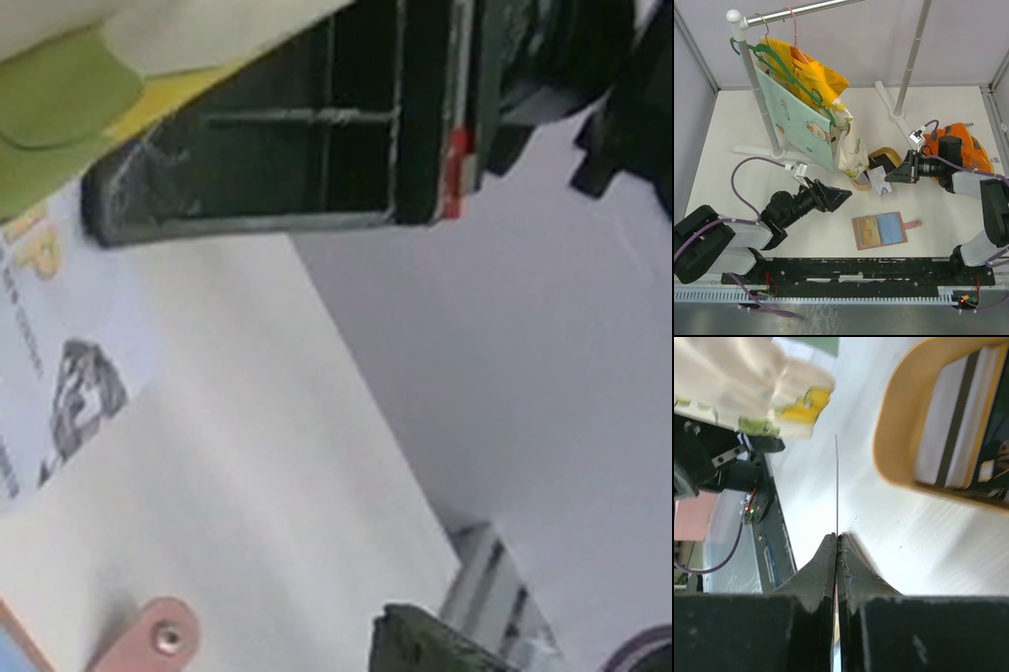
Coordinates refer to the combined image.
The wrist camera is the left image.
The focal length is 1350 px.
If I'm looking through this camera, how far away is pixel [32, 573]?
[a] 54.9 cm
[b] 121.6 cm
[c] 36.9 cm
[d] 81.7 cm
[c]
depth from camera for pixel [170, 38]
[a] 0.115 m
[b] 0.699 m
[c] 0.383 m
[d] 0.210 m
[a]
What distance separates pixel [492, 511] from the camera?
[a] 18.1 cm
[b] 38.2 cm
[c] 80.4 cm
[c]
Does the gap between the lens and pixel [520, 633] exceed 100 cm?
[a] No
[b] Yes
[a]
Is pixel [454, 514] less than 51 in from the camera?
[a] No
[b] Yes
[b]
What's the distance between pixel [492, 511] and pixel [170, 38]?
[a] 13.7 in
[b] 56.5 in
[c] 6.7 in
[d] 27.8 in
[d]
